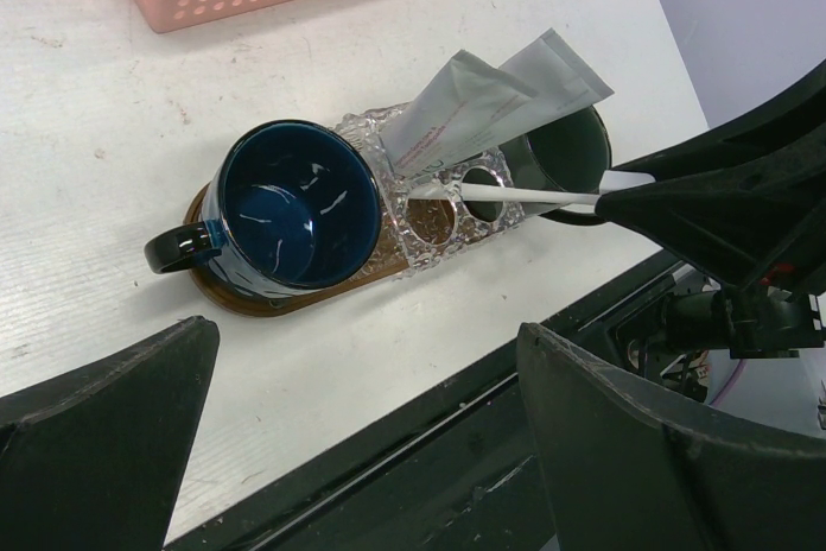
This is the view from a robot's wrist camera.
How far away along the pointing direction is the blue mug from the gripper fingertips? Use a full sentence.
For the fingertips to be even with the blue mug, the arm must advance 15.1 cm.
How much do the fingers need to go left or right to get in line with the blue mug? Use a full sentence.
The left/right gap between the gripper fingers and the blue mug measures 6.3 cm to the left.
